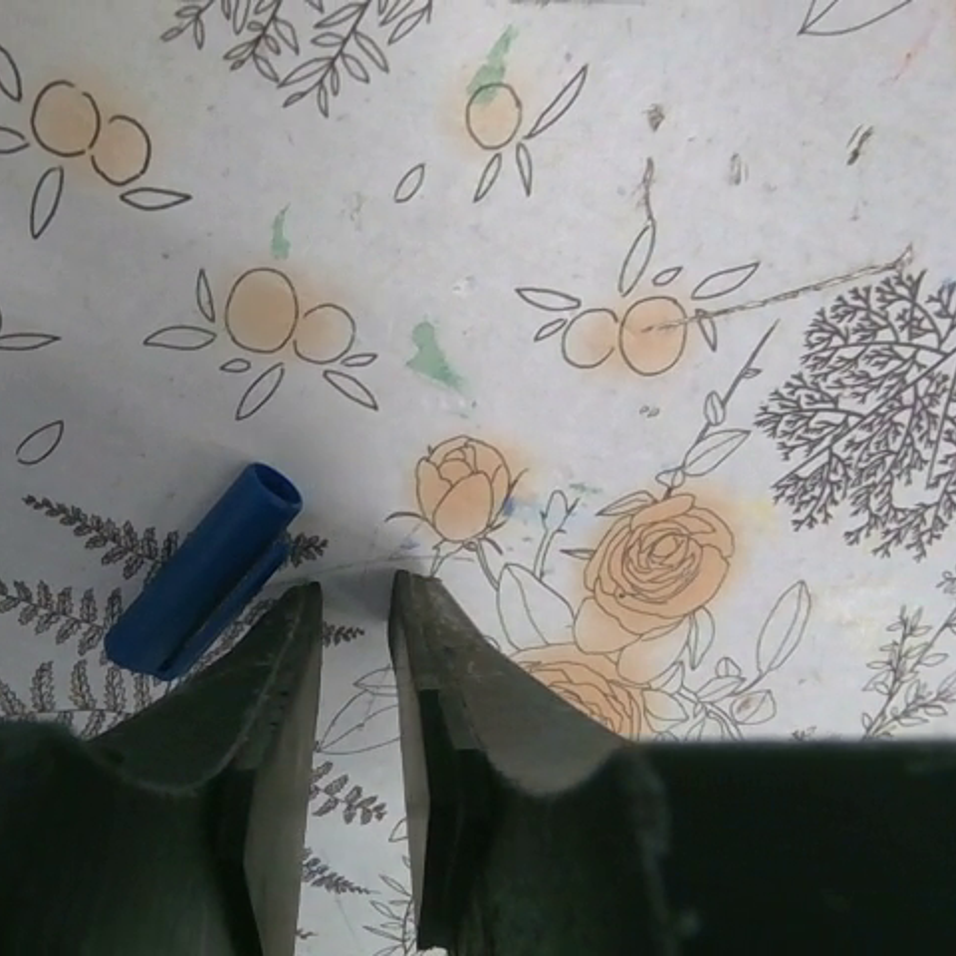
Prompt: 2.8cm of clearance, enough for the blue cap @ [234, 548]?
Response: Yes

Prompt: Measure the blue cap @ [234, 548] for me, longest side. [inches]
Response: 1.7in

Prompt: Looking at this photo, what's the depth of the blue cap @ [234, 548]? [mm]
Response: 138mm

